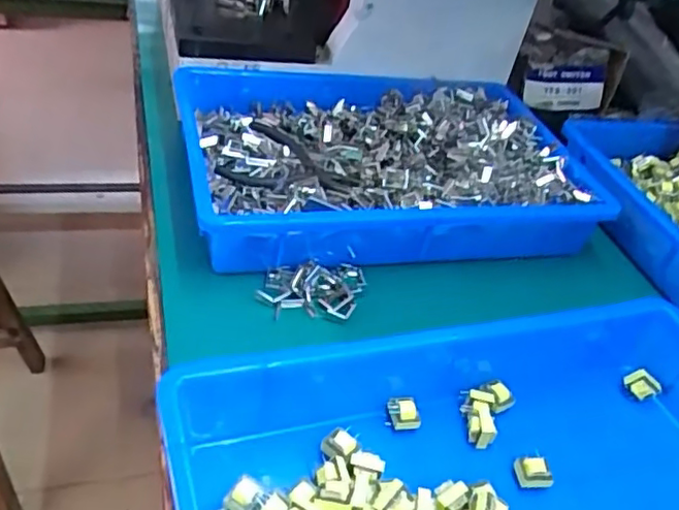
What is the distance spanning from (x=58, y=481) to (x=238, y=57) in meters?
0.84

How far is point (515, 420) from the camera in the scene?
431 millimetres

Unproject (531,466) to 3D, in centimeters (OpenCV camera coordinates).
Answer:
(11.7, 12.8, 39.2)

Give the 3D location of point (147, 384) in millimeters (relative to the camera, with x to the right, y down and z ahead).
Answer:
(-368, 247, 1231)

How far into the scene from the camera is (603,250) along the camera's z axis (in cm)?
60.9

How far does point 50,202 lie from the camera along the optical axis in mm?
1600

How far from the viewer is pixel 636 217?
23.06 inches

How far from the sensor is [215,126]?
2.042 ft

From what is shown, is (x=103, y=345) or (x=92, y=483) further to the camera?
(x=103, y=345)

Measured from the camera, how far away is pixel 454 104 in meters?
0.67

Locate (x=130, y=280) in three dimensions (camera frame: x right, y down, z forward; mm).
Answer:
(-490, 59, 1511)

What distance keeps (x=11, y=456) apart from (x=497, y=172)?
0.92 meters

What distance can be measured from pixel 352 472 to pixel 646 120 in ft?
1.76

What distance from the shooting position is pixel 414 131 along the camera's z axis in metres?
0.66

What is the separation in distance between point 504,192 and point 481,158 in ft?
0.21

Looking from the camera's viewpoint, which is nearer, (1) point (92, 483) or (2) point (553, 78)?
(2) point (553, 78)

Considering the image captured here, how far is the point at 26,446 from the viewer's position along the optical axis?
108.6 centimetres

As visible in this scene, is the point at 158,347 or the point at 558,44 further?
the point at 558,44

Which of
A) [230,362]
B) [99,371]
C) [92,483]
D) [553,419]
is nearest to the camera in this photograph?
[230,362]

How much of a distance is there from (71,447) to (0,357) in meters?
0.24

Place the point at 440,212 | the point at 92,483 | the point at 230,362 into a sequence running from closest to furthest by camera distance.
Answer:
the point at 230,362
the point at 440,212
the point at 92,483

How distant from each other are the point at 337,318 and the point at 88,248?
1.20 m

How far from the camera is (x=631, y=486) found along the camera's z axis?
0.42m
